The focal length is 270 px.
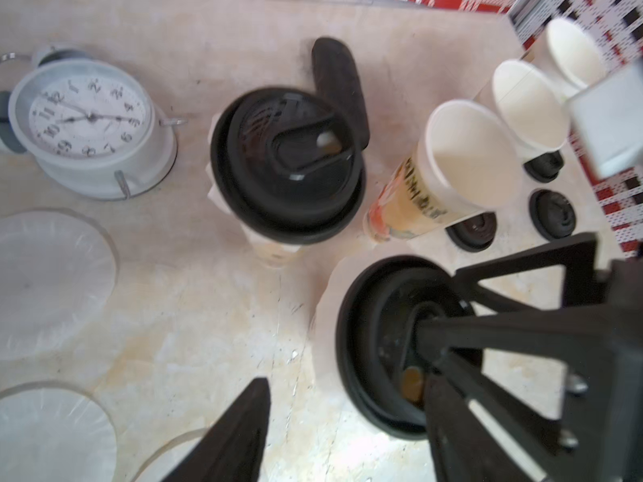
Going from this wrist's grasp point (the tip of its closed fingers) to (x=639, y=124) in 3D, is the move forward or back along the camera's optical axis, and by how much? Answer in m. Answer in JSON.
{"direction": "back", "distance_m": 0.020}

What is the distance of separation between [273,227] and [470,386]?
11.6 cm

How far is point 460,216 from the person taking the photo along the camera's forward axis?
20.2 centimetres

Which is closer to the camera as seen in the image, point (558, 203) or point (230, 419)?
point (230, 419)

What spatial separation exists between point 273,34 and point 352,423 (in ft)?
1.582

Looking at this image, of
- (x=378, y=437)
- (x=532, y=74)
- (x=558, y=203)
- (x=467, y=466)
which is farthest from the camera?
(x=558, y=203)

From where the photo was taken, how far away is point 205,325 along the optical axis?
0.283 metres

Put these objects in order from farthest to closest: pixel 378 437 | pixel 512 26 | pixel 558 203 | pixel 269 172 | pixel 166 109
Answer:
1. pixel 512 26
2. pixel 558 203
3. pixel 166 109
4. pixel 378 437
5. pixel 269 172

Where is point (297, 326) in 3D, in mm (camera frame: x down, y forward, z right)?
(88, 301, -24)

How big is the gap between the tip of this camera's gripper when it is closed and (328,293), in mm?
57

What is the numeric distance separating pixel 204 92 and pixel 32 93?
0.485 feet

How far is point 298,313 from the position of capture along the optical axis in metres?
0.305

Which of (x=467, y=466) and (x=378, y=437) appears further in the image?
(x=378, y=437)

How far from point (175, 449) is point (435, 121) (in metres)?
0.340

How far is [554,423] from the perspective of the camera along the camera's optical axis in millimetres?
99

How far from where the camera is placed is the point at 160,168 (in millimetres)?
299

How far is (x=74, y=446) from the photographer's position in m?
0.241

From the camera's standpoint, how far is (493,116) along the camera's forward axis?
0.686ft

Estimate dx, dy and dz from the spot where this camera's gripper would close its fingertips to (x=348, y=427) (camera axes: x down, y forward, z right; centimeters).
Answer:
(13.4, 19.0, 2.1)

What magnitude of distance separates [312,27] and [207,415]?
19.26 inches

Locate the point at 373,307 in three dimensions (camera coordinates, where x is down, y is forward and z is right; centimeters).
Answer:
(3.0, 12.9, 2.6)

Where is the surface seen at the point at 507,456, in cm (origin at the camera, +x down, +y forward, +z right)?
(4.7, 5.9, 4.3)

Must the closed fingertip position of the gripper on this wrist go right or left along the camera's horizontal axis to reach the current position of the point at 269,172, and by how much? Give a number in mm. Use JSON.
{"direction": "left", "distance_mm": 34}

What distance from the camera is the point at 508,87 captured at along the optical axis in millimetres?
241

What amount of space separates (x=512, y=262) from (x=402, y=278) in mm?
75

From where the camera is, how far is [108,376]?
0.258 meters

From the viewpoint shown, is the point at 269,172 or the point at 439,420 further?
the point at 269,172
